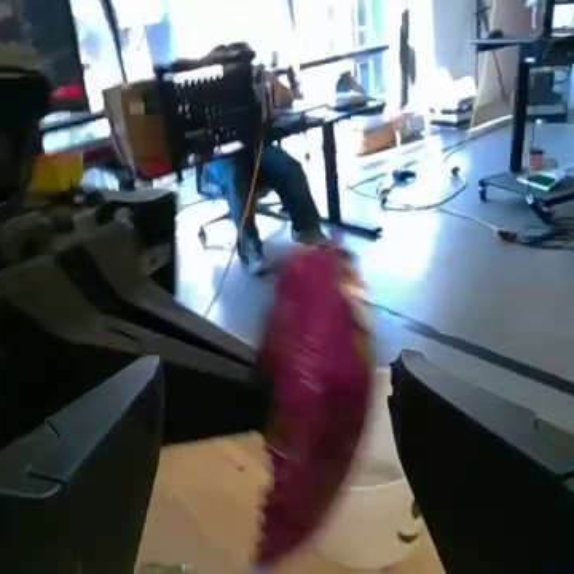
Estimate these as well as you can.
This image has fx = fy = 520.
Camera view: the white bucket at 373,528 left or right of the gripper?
Right
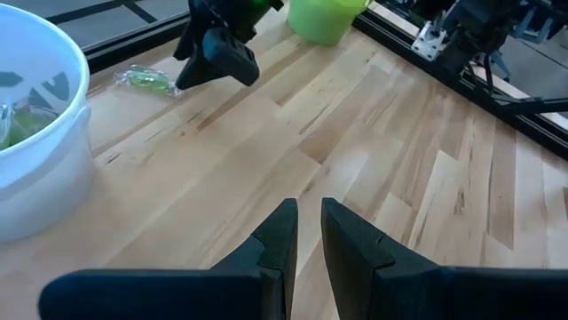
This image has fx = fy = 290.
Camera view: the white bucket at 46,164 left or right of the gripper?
Left
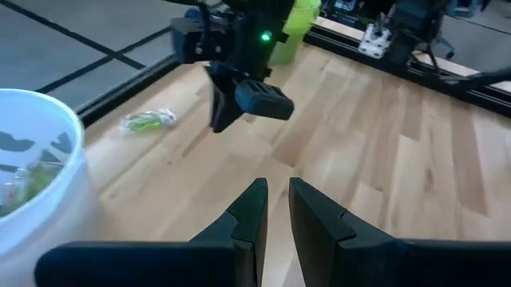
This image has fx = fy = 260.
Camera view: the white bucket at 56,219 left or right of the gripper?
Left
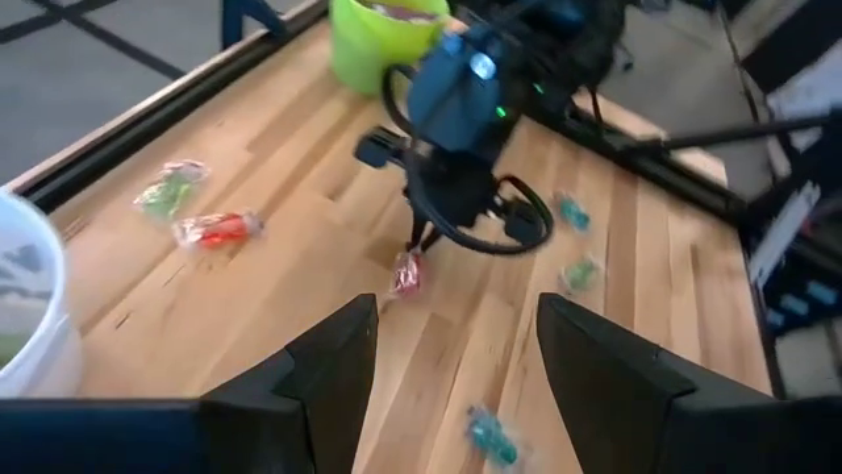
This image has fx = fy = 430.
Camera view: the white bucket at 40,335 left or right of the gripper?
Left
